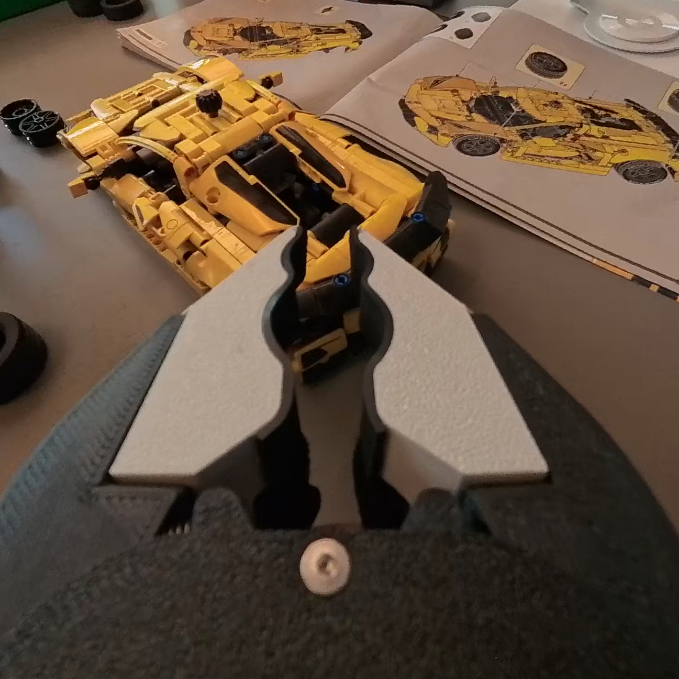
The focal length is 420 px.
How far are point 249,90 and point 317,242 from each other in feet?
0.360

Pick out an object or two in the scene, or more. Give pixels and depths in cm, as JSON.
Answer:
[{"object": "yellow lego car", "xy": [234, 176], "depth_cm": 19.0}, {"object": "grey table", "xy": [643, 376], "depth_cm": 20.0}]

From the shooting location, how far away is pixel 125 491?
6.6 centimetres

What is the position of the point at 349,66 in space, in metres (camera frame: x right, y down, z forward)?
(0.008, -0.224, 0.312)

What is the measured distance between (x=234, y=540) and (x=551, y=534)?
42mm

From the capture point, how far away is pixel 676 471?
182 mm

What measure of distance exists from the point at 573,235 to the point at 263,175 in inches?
7.00

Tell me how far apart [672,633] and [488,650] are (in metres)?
0.023

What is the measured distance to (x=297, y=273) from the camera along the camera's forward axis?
12.1 centimetres

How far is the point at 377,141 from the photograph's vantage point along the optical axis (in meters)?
0.266

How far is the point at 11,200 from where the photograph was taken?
0.284 meters

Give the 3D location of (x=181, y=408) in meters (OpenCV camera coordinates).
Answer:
(-0.028, 0.011, 0.076)

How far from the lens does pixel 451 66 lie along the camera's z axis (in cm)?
30.1

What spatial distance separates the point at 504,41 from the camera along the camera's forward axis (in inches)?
11.94

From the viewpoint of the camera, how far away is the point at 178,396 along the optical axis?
78 mm
